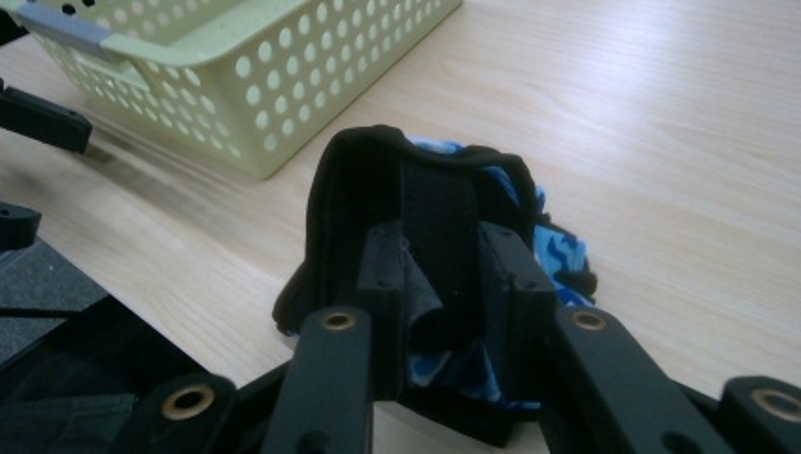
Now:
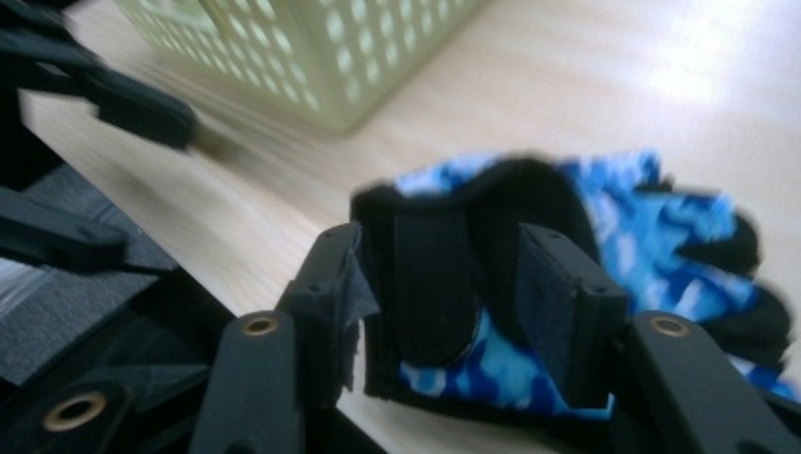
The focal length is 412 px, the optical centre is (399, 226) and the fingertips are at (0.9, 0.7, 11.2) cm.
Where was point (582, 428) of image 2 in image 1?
[419, 394]
